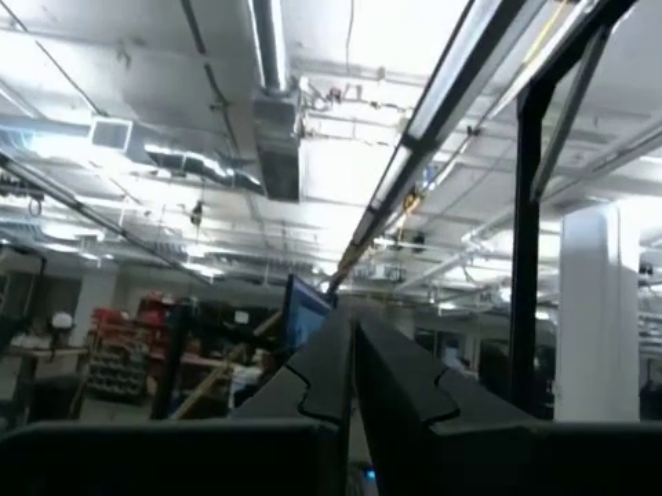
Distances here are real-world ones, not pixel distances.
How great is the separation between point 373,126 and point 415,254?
82.23 inches

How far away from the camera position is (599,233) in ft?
10.449

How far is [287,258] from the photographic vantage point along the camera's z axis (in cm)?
478.1

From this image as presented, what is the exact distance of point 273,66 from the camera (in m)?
2.215

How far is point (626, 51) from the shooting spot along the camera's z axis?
2.245 metres

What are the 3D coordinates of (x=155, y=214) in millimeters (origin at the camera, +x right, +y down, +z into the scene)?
(-1791, -343, 4465)

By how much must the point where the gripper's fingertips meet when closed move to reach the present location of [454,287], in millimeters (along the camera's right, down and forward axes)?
(1283, 393, 4630)

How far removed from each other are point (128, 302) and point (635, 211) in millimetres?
4501

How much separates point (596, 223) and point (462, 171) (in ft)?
3.280

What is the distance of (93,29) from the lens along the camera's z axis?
240.3 centimetres

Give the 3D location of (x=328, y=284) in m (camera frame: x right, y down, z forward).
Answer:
(-0.029, 0.388, 4.739)

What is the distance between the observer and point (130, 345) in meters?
4.263

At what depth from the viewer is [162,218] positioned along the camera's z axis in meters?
4.490

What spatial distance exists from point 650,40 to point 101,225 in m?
4.526

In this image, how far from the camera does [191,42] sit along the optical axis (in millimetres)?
2421

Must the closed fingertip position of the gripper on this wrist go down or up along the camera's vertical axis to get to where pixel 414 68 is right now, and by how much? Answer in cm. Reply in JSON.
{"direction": "up", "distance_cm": 97.9}

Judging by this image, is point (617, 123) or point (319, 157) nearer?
point (617, 123)

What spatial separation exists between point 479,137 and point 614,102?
0.745 metres

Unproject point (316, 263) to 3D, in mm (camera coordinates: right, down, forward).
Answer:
(-162, 171, 4799)

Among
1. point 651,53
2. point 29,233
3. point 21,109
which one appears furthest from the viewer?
point 29,233

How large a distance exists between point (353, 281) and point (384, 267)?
34.9 centimetres

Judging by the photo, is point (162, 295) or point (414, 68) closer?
point (414, 68)

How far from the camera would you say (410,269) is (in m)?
4.670

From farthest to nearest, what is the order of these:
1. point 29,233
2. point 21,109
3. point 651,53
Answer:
point 29,233 > point 21,109 > point 651,53

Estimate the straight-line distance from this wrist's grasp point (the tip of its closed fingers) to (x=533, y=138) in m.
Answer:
0.928

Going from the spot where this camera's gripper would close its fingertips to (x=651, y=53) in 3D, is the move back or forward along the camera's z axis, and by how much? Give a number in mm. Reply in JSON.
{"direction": "forward", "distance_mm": 2116}

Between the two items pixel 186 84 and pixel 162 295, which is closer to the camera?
pixel 186 84
